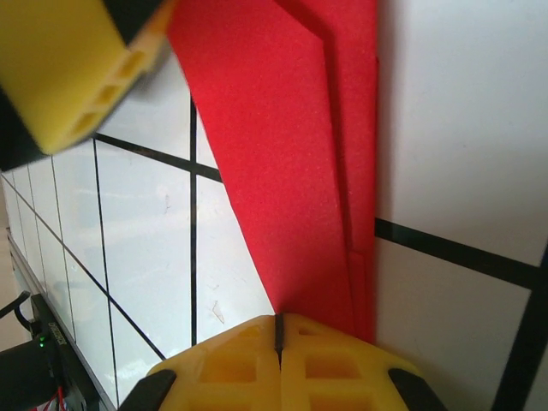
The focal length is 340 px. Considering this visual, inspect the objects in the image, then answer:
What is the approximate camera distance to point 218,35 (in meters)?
0.083

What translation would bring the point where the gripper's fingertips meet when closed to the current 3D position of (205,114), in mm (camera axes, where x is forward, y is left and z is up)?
(2, 21, 61)

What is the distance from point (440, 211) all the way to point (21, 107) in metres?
0.106

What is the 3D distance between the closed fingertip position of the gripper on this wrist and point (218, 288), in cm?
3.4

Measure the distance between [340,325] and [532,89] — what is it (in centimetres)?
5.9

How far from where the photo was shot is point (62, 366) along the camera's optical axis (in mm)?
325

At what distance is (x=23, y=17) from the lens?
8.1 centimetres

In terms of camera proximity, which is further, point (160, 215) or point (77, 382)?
point (77, 382)

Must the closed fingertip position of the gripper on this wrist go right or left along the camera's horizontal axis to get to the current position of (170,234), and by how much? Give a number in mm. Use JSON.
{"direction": "left", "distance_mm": 44}

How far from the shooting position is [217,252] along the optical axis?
0.116 m

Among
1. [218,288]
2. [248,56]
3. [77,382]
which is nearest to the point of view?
[248,56]

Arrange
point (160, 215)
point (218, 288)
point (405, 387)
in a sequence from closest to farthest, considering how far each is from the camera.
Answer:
point (405, 387) < point (218, 288) < point (160, 215)

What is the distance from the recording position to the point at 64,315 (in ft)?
1.073

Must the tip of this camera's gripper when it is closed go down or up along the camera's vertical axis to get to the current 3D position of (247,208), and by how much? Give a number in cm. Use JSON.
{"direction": "up", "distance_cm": 3.5}

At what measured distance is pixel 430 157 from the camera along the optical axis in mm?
61

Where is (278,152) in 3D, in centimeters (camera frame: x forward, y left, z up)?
(8.1, -0.1, 1.3)

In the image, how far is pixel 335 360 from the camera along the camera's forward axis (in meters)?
0.070

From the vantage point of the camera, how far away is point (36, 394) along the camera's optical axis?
12.34 inches

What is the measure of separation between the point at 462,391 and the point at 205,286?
8.7cm

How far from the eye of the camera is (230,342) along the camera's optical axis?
7.4cm

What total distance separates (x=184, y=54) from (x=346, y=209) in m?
0.062

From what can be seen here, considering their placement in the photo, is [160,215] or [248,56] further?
[160,215]

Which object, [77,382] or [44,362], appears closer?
[77,382]

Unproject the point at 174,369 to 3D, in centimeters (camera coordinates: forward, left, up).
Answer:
(6.4, 1.9, -3.0)

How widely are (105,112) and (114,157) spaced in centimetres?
6.5

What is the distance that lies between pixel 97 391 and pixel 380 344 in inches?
11.62

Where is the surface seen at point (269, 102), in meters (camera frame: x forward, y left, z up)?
(0.079, 0.001, 0.025)
